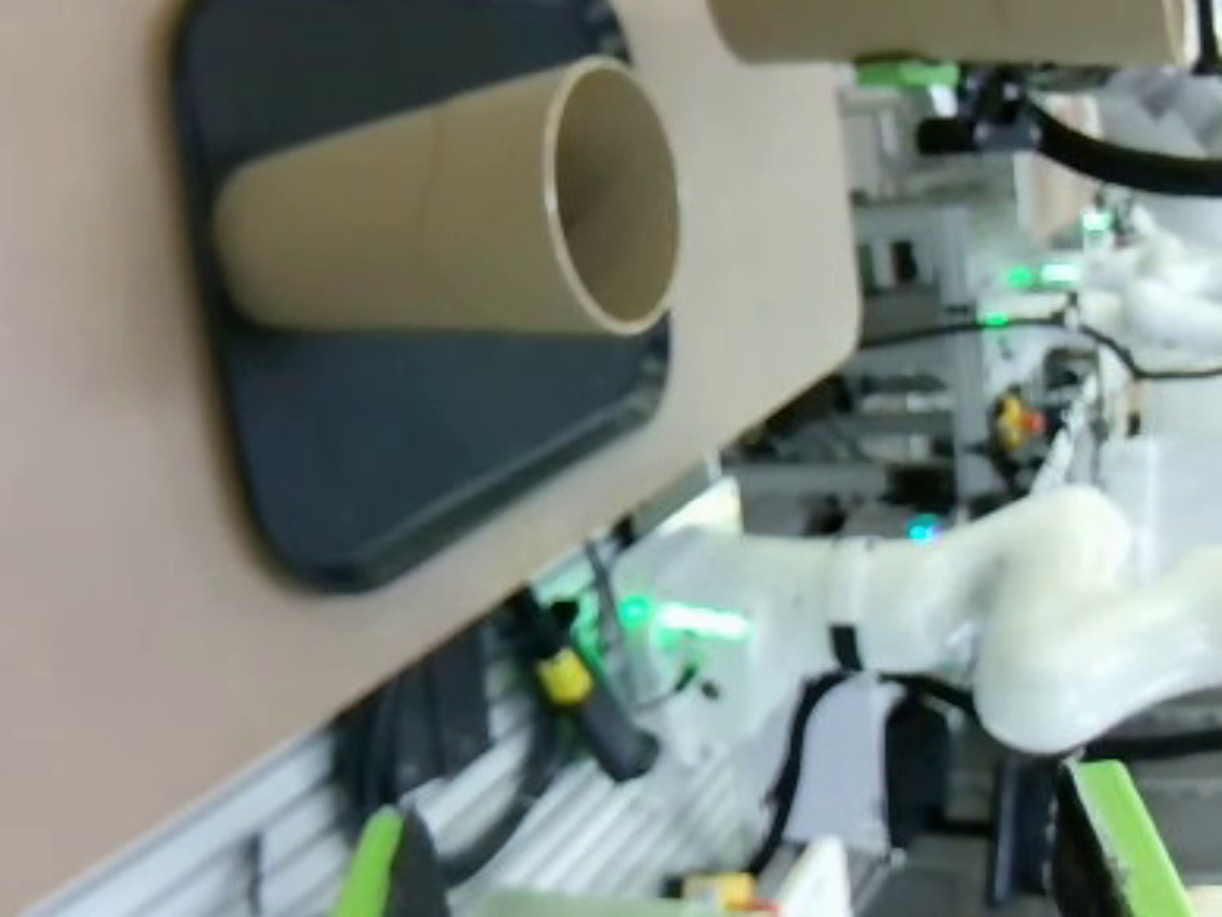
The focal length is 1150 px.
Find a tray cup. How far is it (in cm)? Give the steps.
Position in the image: (436, 203)
Opposite edges: (445, 102), (445, 329)
Apparent size = 329 - 102 = 227 px
Physical size ~ 7.2 cm
Depth = focal length * physical size / apparent size = 1150 * 7.2 / 227 = 36.5 cm
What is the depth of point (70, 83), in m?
0.346
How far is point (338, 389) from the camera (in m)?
0.462
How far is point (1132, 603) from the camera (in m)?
0.777
